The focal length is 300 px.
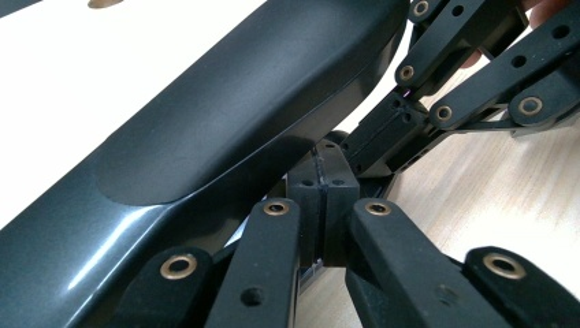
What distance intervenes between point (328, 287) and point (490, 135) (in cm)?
12.5

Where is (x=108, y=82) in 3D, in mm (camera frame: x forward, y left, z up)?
(240, 148, 66)

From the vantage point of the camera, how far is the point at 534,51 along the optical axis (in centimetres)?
8.3

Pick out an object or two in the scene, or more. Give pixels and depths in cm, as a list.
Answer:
- case [225, 116]: 6.3 cm

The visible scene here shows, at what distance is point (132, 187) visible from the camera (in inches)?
2.32

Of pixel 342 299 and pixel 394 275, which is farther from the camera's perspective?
pixel 342 299

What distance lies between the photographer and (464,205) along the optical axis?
144 mm

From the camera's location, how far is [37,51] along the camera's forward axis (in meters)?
0.286

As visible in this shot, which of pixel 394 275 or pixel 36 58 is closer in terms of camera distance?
pixel 394 275

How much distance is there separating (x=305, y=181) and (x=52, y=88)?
267 mm

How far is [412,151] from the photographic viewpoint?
0.112 metres

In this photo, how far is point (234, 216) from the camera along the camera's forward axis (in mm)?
70

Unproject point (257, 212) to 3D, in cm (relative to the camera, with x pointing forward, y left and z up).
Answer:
(7.0, 0.8, -1.1)

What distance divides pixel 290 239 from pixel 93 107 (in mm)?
228

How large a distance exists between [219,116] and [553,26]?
92 millimetres

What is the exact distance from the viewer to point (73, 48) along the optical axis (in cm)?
28.2

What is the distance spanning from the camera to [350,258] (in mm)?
80

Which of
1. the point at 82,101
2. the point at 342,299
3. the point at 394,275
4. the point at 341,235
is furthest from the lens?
the point at 82,101
